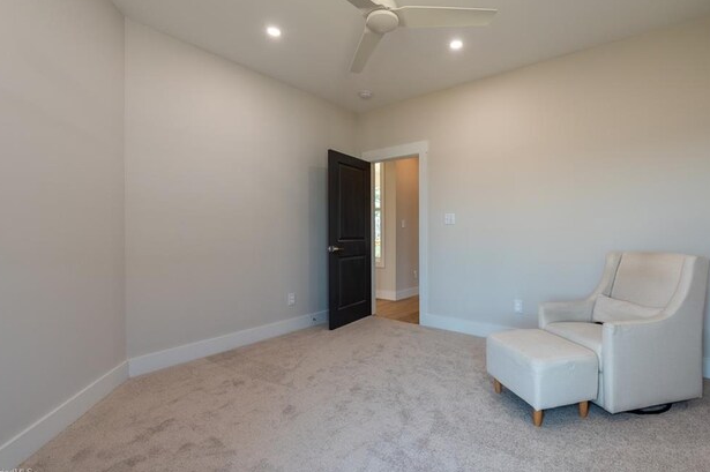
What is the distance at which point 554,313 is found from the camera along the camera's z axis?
2417 millimetres

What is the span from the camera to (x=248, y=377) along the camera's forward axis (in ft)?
8.11

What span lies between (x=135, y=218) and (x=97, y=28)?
4.17 feet

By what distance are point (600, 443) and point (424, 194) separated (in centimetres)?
267

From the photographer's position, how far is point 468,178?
359 centimetres

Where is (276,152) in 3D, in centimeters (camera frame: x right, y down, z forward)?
(-82, -87, 352)

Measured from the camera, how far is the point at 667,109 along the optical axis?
2.60m

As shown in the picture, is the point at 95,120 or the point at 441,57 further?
the point at 441,57

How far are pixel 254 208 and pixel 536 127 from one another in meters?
2.80

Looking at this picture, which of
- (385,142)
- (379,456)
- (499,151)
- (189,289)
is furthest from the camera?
(385,142)

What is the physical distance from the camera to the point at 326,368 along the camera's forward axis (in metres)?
2.63

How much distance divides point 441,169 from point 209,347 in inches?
116

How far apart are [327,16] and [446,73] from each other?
56.0 inches

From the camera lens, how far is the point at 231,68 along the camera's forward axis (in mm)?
3123

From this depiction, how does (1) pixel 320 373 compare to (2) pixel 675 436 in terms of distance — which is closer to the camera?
(2) pixel 675 436

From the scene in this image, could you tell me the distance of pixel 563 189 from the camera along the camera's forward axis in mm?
3036

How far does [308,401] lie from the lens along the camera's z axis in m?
2.12

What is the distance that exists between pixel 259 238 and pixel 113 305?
1.33 meters

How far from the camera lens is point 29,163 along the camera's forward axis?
1632 millimetres

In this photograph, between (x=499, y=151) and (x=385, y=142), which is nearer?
(x=499, y=151)

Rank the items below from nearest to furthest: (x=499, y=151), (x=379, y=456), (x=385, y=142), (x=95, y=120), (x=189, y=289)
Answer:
(x=379, y=456), (x=95, y=120), (x=189, y=289), (x=499, y=151), (x=385, y=142)

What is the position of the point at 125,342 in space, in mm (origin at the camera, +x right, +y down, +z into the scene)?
(-1692, 782, 2480)

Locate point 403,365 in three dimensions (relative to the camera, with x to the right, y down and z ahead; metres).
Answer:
(0.39, 1.04, 2.71)
